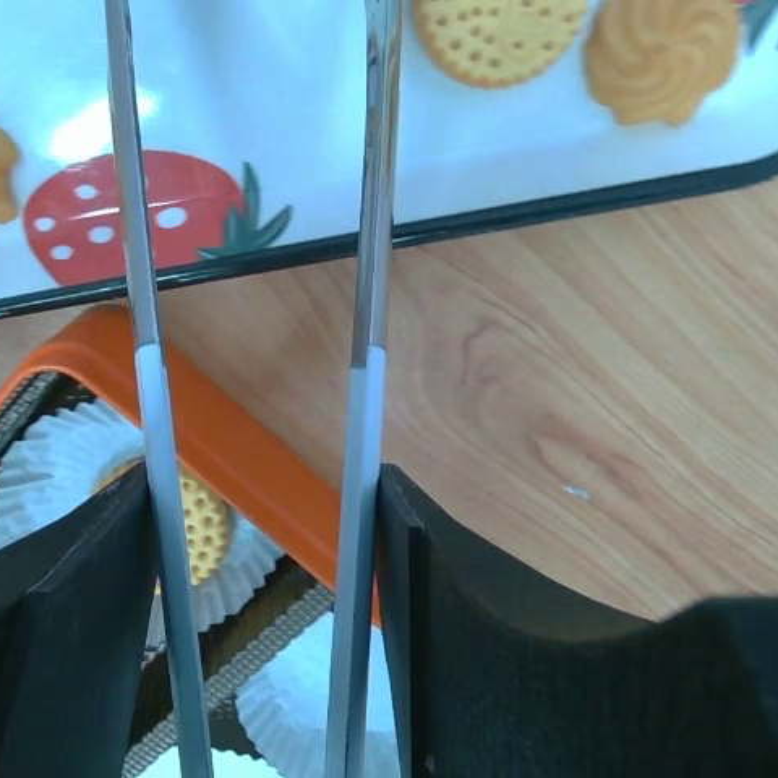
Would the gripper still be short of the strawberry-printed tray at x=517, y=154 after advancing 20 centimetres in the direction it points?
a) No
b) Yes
a) No
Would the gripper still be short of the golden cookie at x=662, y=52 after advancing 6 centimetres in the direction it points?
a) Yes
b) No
a) Yes
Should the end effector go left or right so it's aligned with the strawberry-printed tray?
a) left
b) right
b) right
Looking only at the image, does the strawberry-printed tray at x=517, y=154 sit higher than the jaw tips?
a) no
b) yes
b) yes
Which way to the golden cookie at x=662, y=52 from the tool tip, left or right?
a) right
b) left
a) right
